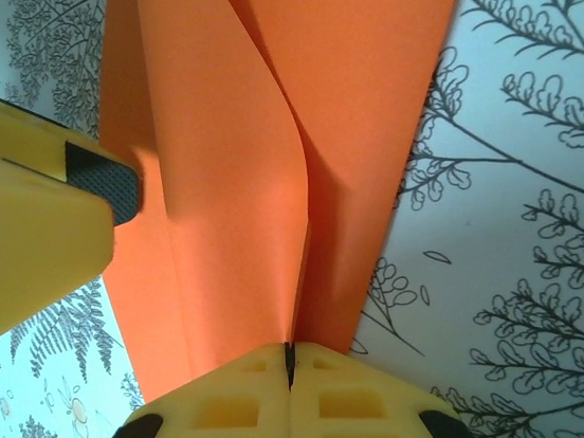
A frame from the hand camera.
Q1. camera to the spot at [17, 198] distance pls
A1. From the look of it, the spot at [17, 198] is 6.5 cm from the camera.

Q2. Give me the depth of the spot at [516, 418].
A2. From the lens, the spot at [516, 418] is about 7.4 cm away.

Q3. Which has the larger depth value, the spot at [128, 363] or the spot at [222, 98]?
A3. Of the spot at [128, 363] and the spot at [222, 98], the more distant from the viewpoint is the spot at [128, 363].

